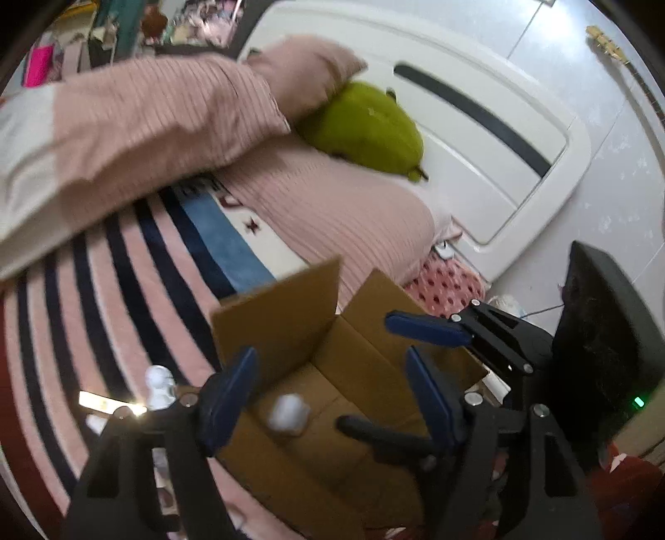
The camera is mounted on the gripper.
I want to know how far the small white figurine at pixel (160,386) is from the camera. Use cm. roughly 21.9 centimeters
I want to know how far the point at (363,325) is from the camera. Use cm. roughly 25.3 centimeters
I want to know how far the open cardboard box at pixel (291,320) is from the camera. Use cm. roughly 21.1 centimeters
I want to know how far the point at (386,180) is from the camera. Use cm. roughly 55.8 centimeters
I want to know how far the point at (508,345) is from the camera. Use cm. roughly 13.9 centimeters
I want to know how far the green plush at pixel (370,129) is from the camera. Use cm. roughly 51.4 centimeters
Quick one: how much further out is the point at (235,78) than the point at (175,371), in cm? roughly 8.5 centimeters
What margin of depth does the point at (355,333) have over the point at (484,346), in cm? roughly 12.4 centimeters
